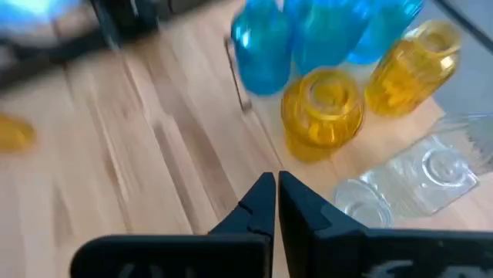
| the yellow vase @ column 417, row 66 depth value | 0.220 m |
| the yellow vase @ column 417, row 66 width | 0.056 m |
